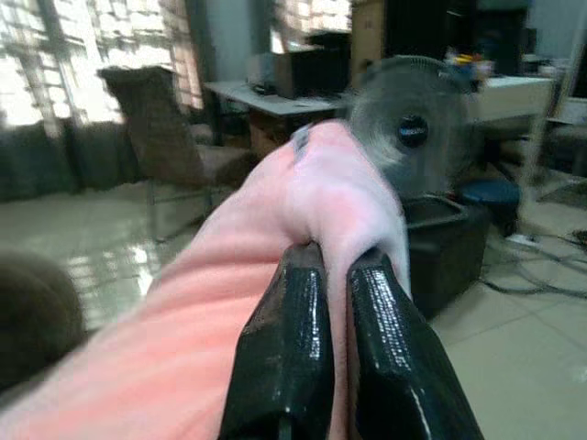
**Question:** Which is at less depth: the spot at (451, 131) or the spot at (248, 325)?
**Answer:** the spot at (248, 325)

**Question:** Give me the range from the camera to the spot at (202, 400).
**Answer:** 8.1 centimetres

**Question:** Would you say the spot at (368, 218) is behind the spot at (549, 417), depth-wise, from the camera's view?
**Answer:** no

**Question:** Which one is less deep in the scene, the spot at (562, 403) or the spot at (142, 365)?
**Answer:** the spot at (142, 365)

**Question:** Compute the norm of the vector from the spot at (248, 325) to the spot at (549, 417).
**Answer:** 114.2 centimetres

